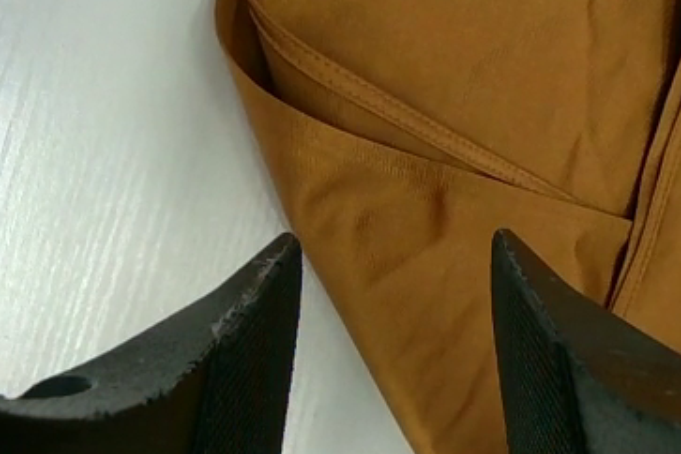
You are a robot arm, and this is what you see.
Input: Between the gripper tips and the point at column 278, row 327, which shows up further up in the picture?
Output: the gripper tips
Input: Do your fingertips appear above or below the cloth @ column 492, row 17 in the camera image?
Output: below
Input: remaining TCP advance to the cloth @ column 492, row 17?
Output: approximately 0.134 meters
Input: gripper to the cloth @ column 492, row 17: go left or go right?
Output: right
